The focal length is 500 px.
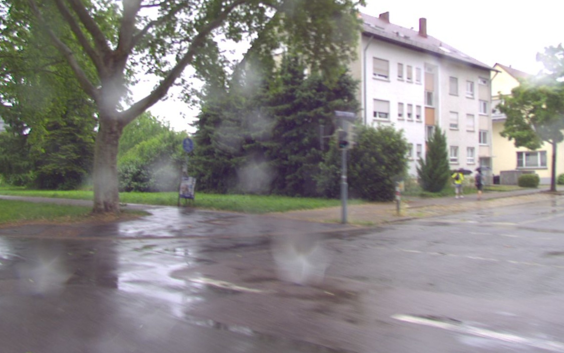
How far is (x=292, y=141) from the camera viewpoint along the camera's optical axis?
3043cm

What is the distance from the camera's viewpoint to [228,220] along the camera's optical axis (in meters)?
16.7

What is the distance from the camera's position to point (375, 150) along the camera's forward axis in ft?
79.9

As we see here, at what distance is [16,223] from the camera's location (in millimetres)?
15317

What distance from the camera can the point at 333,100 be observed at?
2883 cm

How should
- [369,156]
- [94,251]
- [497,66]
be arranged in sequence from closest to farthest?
1. [94,251]
2. [369,156]
3. [497,66]

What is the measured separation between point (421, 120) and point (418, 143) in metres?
1.77

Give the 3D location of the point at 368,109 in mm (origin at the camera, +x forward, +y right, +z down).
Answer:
(33174, 5637, -4312)

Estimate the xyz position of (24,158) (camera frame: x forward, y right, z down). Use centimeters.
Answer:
(5010, -2663, -176)

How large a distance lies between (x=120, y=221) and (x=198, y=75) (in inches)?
328

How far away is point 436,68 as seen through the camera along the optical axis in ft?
131

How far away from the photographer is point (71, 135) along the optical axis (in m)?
46.6

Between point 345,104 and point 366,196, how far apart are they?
656 cm

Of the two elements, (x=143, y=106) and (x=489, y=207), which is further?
(x=489, y=207)

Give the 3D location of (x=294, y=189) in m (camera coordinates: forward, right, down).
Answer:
(28.99, 0.66, 0.69)

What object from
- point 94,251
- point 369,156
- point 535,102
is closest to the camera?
point 94,251

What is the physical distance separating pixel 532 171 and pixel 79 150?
138 feet

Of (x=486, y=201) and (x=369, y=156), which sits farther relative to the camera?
(x=486, y=201)

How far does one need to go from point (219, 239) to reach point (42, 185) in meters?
44.8

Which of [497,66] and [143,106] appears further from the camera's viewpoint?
[497,66]

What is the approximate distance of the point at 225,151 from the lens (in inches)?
1282

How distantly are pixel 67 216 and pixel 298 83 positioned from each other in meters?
17.4

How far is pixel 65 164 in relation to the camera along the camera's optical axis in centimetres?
4597
